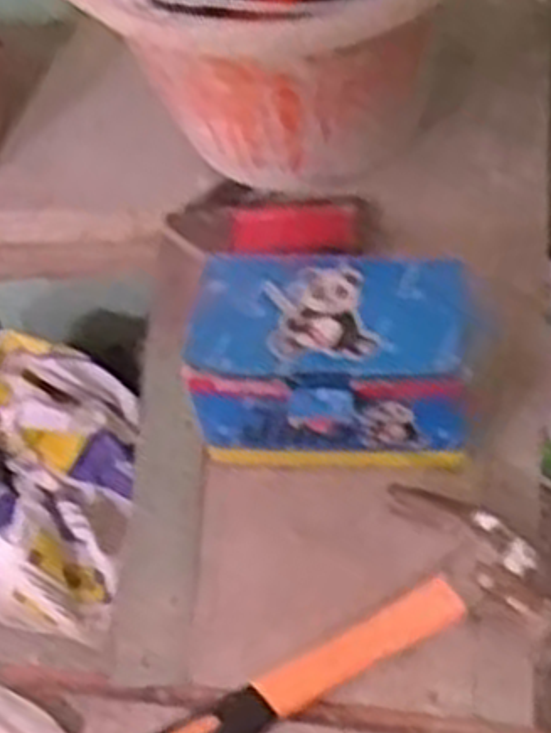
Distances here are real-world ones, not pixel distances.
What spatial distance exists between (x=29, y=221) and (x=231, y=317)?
0.966 ft

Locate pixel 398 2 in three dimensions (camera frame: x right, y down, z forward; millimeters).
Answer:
(63, -180, 694)

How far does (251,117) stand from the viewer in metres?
0.761

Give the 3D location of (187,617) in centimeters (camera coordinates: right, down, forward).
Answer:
(-4.3, 12.4, 66.1)

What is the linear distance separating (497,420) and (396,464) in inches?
2.71

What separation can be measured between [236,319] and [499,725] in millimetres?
232

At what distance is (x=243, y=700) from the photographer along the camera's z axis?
1.990 feet

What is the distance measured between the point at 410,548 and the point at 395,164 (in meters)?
0.268

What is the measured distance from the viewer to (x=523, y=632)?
0.624 meters

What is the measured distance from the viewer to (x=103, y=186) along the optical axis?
94.0 cm

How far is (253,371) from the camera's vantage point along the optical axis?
651 millimetres

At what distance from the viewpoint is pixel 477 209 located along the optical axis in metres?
0.810

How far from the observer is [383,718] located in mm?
604

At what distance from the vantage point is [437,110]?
0.843 meters

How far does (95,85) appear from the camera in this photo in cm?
95.8

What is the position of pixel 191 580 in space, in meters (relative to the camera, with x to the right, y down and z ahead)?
(-0.042, 0.107, 0.668)
